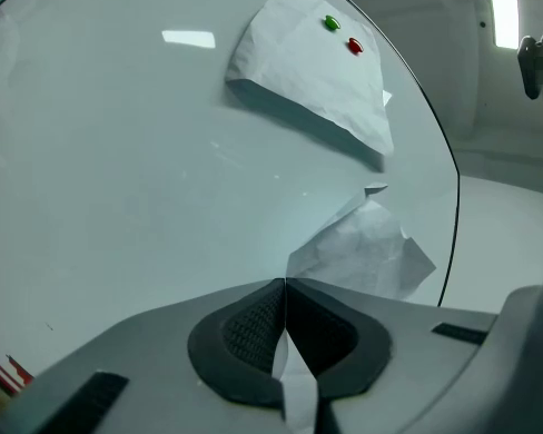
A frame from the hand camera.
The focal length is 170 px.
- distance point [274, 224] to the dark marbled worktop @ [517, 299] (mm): not in this picture
- closest to lens, point [237, 284] or the sheet @ [365, 253]: point [237, 284]
- point-to-point distance point [130, 165]–point [196, 229] (mm): 59
- nearest to cam (point [174, 216]|point [322, 72]): point [174, 216]
